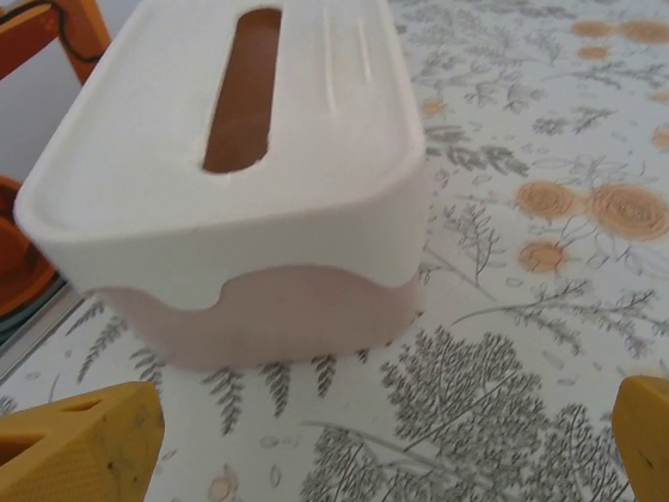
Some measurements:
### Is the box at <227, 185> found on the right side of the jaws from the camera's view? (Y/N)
N

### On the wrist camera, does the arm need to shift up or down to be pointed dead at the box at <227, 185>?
up

